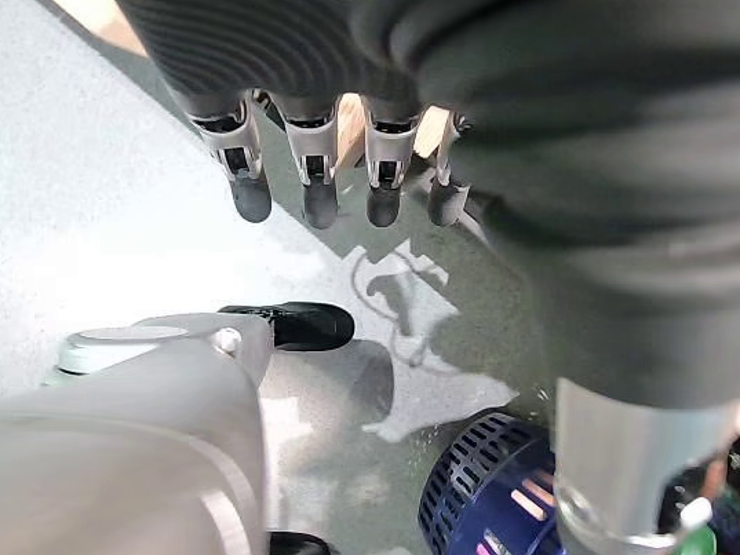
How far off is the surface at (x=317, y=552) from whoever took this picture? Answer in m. Estimated at 0.549m.
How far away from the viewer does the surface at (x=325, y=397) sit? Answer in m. Maybe 0.617m.
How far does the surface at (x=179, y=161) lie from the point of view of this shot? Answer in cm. It's about 61.4cm away.
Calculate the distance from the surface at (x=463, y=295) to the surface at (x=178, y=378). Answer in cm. It comes to 52.2cm.
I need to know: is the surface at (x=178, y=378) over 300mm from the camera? no
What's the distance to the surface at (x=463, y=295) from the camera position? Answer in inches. It's roughly 25.8in from the lens.
